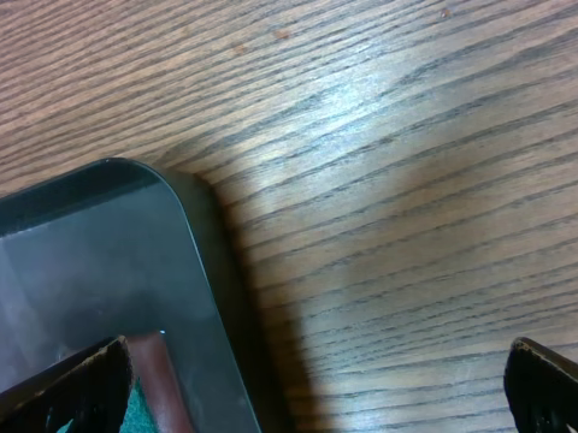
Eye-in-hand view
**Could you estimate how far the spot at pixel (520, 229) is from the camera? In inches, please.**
approximately 5.8 in

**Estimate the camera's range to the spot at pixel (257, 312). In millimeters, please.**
approximately 180 mm

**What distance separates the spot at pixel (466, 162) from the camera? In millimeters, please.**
approximately 148 mm

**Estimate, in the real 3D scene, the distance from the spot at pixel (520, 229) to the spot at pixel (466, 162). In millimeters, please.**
approximately 34 mm

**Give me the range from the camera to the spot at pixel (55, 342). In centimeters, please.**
approximately 20.6 cm

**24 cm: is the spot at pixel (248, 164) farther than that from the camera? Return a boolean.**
false

